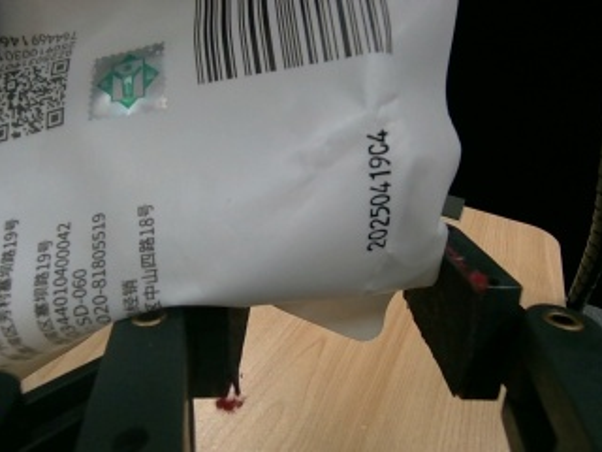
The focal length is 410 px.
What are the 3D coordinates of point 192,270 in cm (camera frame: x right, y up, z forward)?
(-1.6, -0.7, 6.1)

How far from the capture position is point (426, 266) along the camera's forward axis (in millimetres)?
73

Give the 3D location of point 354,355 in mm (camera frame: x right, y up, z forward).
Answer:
(30, -71, 227)

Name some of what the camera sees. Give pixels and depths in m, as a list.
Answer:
- bag [175, 170]: 0.061 m

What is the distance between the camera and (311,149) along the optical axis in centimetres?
6.0

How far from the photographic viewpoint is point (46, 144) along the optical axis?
0.063 m

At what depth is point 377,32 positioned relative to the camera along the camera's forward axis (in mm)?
61

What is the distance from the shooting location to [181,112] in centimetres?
6.3

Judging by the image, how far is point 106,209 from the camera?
0.201 feet

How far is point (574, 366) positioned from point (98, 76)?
3.25 inches

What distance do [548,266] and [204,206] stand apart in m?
0.330

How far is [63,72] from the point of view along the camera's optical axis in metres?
0.064

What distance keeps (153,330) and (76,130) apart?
3.3 centimetres

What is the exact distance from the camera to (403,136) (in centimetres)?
6.2

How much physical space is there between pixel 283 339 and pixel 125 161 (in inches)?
7.28
